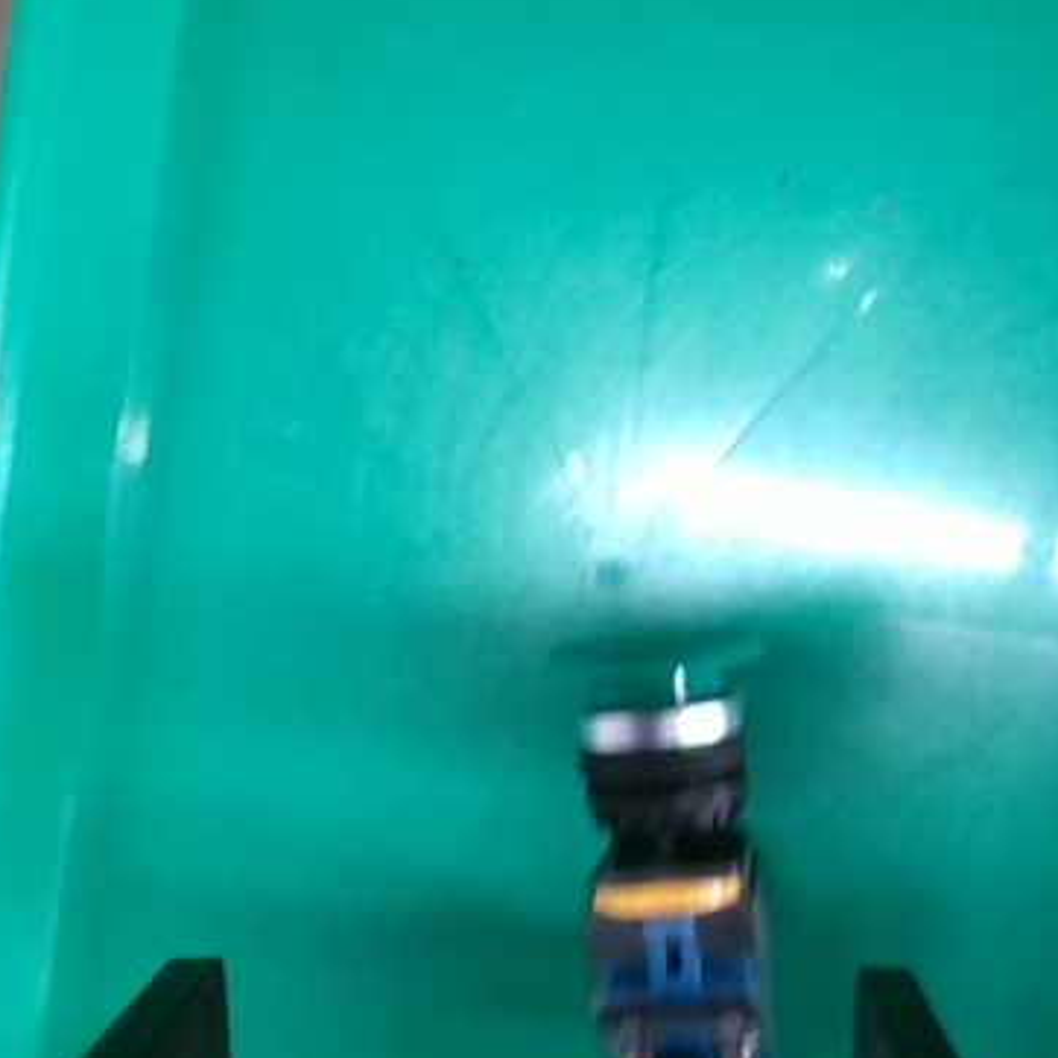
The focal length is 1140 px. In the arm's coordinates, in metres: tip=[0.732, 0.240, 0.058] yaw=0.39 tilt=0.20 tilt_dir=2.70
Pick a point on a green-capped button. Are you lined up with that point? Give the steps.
Green-capped button: pixel (676, 892)
Where the gripper would land: (580, 953)
Gap right in the picture ≈ 0.016 m
Gap up in the picture ≈ 0.011 m
Picture right, in the arm's axes = (cos(yaw), sin(yaw)) = (cos(0.39), sin(0.39)) = (0.925, 0.380)
Picture up, in the arm's axes = (-sin(yaw), cos(yaw)) = (-0.380, 0.925)
Move = gap right × picture right + gap up × picture up = 0.016 × (0.925, 0.380) + 0.011 × (-0.380, 0.925) = (0.011, 0.016) m
New position = tip + move = (0.732, 0.240) + (0.011, 0.016) = (0.743, 0.256) m
Length of the move = √(0.011² + 0.016²) = 0.019 m
Lined up (within 0.02 m)? 0.019 < 0.02, so yes
